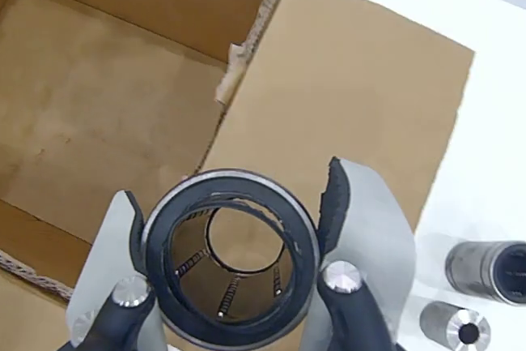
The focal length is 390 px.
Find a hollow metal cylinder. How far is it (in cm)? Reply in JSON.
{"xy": [512, 272], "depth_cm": 32.9}
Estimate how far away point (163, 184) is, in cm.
36.8
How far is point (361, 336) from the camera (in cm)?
7.4
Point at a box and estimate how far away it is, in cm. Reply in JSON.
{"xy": [27, 11], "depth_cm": 39.3}
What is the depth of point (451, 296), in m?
0.363
